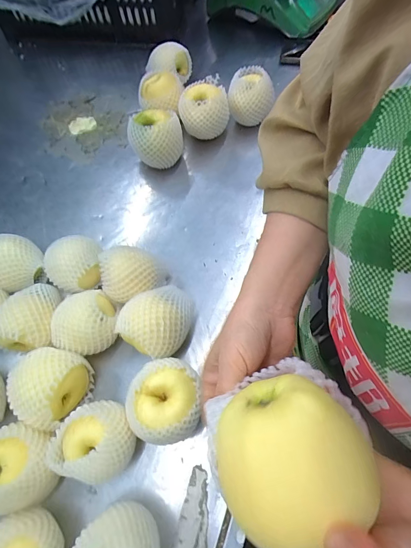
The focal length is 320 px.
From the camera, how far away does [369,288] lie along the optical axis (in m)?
0.181

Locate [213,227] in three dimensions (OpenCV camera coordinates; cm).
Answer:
(1.5, -8.2, 55.8)

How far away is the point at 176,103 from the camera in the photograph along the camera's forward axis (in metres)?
0.621

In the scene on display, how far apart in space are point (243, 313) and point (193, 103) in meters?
0.475

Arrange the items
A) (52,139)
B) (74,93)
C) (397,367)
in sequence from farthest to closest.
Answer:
(74,93) → (52,139) → (397,367)

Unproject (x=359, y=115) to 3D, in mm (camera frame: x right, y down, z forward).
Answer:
(102, -105, 208)

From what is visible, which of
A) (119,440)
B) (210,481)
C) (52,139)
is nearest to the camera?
(119,440)

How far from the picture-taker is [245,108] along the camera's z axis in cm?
62.5

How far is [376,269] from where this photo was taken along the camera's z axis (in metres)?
0.175

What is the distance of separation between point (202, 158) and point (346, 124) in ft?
1.478

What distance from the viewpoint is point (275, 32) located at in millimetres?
761

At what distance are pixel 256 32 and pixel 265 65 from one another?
0.096 meters

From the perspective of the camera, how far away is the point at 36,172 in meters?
0.634

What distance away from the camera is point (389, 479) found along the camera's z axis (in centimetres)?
19.5

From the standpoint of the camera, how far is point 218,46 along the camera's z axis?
30.89 inches

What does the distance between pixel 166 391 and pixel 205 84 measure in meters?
0.542

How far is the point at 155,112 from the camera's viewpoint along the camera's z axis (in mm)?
563

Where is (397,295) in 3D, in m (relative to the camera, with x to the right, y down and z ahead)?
(0.101, 0.011, 0.166)

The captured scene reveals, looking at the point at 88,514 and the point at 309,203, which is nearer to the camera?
the point at 309,203

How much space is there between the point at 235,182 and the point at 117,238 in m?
0.242

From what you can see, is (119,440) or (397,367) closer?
(397,367)

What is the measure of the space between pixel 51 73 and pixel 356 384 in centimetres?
93.7

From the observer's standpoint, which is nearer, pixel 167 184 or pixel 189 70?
pixel 167 184
